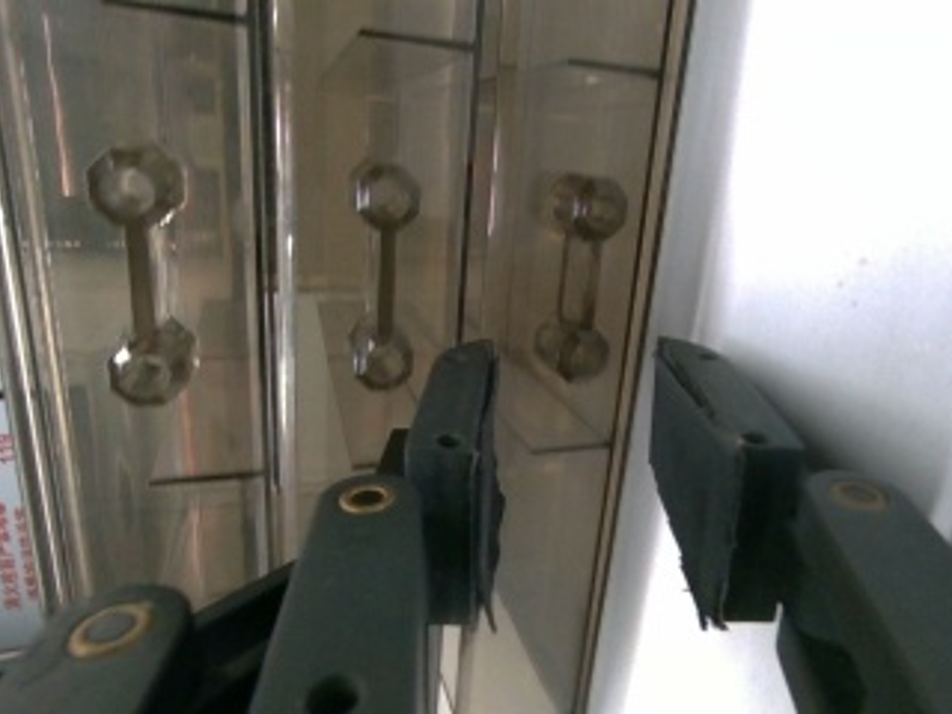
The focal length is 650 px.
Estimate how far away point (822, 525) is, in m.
0.060
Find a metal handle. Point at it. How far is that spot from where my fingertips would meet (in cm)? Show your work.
Where the fingertips would meet: pixel (564, 400), depth ~ 11.4 cm
Metal handle: pixel (135, 174), depth ~ 8.6 cm
Forward = object depth - fingertip depth = 8.6 - 11.4 = -2.8 cm
Right of the fingertips ~ -6.0 cm
Down from the fingertips ~ -3.2 cm
Straight-line distance = sqrt(forward**2 + right**2 + down**2) = sqrt((-2.8)**2 + (-6.0)**2 + (-3.2)**2) = 7.4 cm
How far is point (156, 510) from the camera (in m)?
0.103
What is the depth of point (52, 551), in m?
0.101
